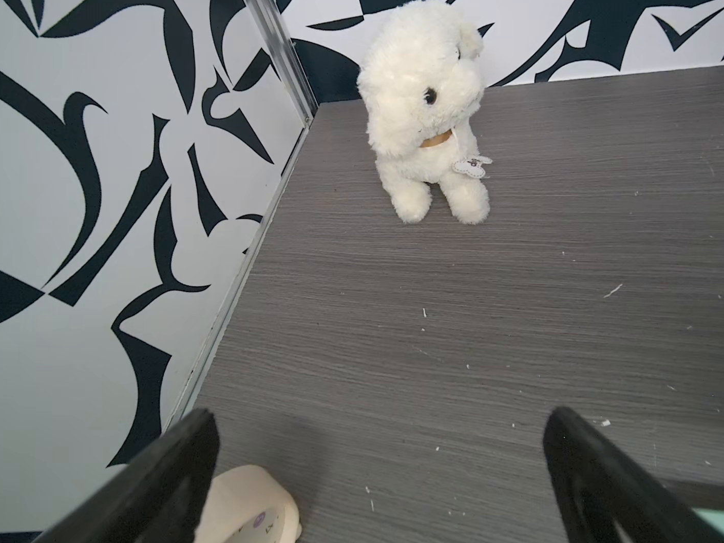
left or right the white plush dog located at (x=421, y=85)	Right
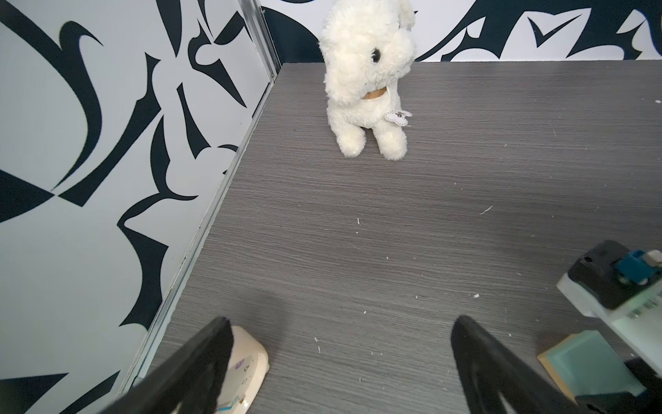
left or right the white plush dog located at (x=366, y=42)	Right
